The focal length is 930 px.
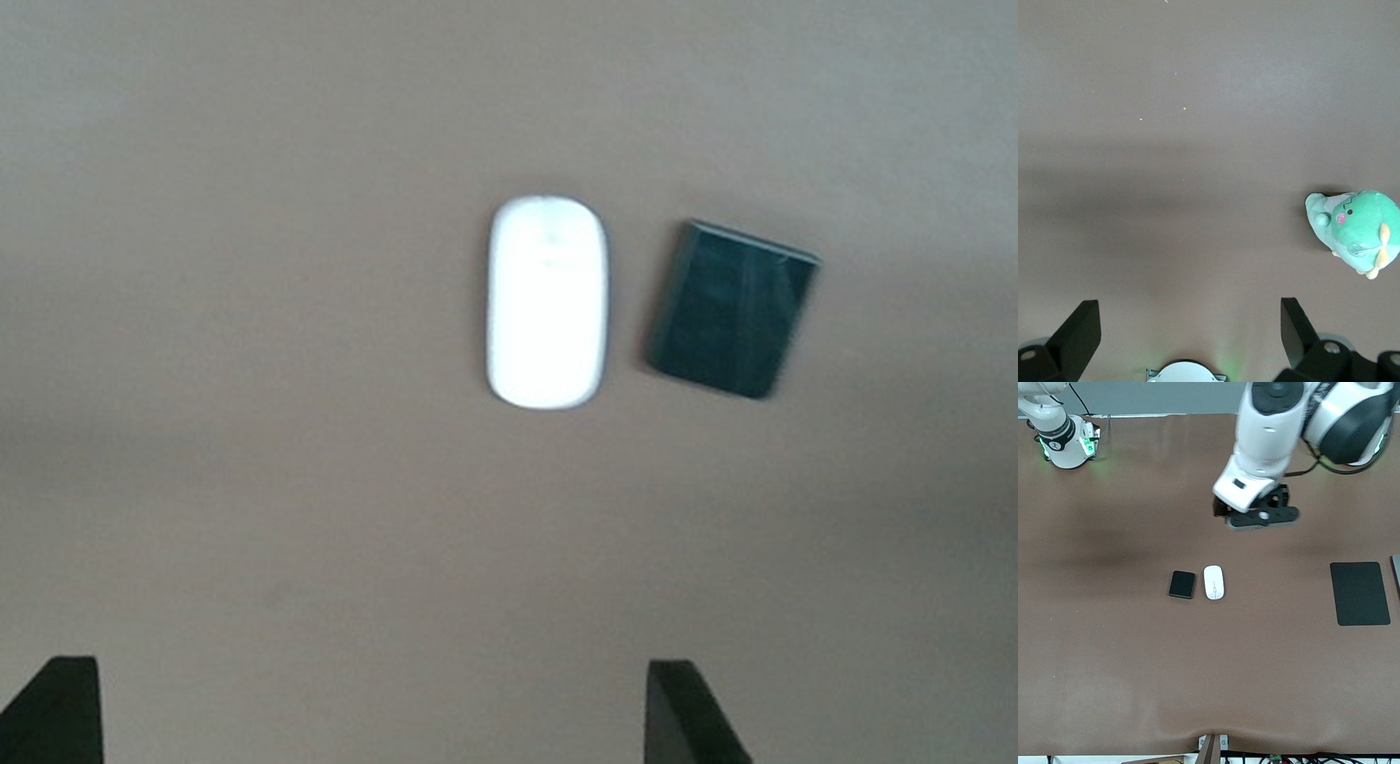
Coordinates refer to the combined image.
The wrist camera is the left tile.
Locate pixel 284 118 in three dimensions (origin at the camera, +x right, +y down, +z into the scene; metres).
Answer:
(-0.118, -0.138, 0.475)

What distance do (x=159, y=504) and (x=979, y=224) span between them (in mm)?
477

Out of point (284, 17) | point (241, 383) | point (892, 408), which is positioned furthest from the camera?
point (892, 408)

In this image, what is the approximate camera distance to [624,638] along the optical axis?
55.3 centimetres

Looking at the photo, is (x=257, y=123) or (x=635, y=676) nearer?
(x=257, y=123)

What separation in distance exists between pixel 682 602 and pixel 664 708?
0.425 m

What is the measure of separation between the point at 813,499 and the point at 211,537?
343 mm

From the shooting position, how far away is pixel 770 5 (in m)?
0.487

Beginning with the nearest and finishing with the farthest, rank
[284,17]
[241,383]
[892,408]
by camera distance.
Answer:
1. [284,17]
2. [241,383]
3. [892,408]

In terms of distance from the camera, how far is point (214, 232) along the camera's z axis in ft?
1.588

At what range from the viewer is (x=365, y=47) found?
0.472 meters

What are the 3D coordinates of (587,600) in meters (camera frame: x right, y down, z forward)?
(0.045, 0.126, 0.546)

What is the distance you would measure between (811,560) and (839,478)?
52 millimetres

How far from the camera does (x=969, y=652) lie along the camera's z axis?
57.4 centimetres

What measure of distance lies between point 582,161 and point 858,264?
162 millimetres

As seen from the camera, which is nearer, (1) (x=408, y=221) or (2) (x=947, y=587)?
(1) (x=408, y=221)

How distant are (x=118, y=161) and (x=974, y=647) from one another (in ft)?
1.842

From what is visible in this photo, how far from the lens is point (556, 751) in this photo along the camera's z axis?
0.564 m

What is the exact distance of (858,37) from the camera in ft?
1.623

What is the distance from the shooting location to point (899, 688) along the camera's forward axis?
575 millimetres

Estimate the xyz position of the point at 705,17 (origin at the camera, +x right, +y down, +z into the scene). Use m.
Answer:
(0.101, -0.189, 0.485)

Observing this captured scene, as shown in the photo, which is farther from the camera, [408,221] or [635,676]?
[635,676]

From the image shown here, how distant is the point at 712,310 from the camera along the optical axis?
19.97 inches
